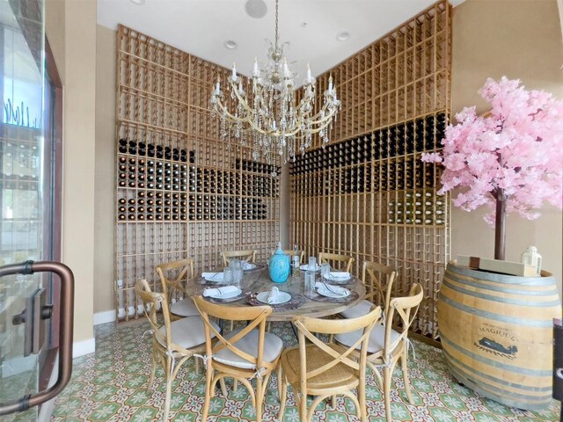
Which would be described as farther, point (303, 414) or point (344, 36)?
point (344, 36)

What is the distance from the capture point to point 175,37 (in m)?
3.37

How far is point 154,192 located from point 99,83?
150cm

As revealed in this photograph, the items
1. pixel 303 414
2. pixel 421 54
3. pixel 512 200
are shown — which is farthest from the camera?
pixel 421 54

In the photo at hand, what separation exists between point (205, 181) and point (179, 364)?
271 centimetres

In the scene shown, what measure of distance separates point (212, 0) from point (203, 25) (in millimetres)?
482

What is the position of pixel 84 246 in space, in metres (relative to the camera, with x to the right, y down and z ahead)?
(-1.97, 0.36, 2.52)

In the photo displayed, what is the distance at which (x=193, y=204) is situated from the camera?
3760 mm

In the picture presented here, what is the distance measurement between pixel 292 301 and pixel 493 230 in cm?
219

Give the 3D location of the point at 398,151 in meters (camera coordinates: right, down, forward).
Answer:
(1.47, -0.74, 3.13)

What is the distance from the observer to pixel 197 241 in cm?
392

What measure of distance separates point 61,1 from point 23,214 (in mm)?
2431

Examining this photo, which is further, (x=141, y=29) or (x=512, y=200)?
(x=141, y=29)

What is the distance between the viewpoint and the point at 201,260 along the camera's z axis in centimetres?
391

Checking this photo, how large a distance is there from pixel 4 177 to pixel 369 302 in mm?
2748

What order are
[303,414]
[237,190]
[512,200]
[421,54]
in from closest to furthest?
1. [303,414]
2. [512,200]
3. [421,54]
4. [237,190]

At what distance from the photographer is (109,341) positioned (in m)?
2.76

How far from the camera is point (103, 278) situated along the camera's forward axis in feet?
10.5

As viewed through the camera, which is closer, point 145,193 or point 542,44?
point 542,44

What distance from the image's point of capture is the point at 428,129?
284 centimetres

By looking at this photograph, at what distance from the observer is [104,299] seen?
3.21m

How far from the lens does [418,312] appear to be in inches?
117

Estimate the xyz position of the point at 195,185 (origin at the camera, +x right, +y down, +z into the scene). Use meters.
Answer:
(-1.28, -0.39, 3.75)
